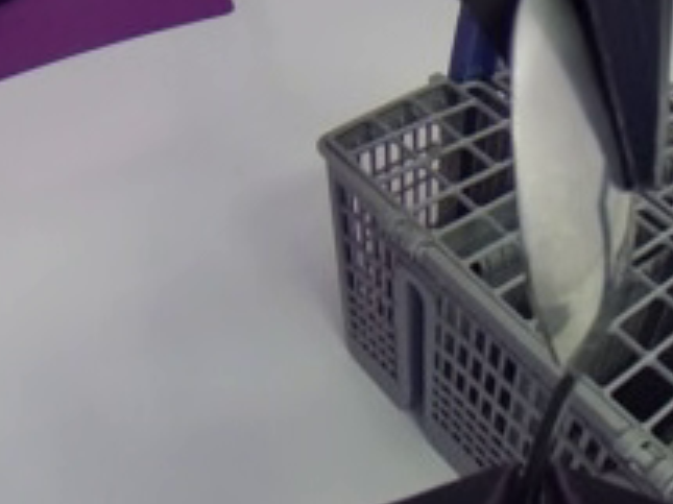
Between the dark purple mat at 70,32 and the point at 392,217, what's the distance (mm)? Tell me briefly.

Just about 505 mm.

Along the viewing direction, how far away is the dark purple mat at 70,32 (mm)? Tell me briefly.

Looks like 604 mm.

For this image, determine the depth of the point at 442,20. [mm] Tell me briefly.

Approximately 571 mm.

